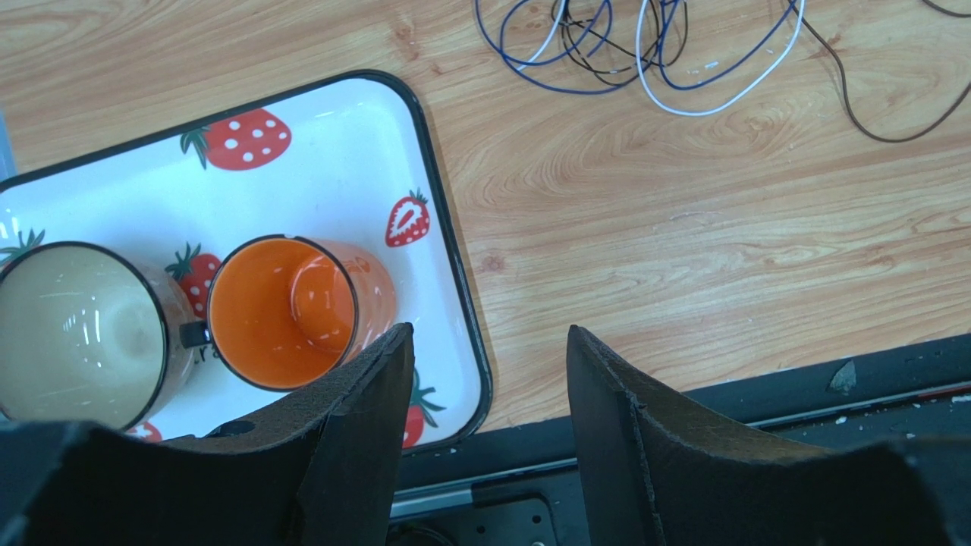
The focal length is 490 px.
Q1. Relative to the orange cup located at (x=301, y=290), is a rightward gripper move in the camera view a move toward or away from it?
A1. away from

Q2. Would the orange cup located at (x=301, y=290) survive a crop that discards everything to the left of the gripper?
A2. no

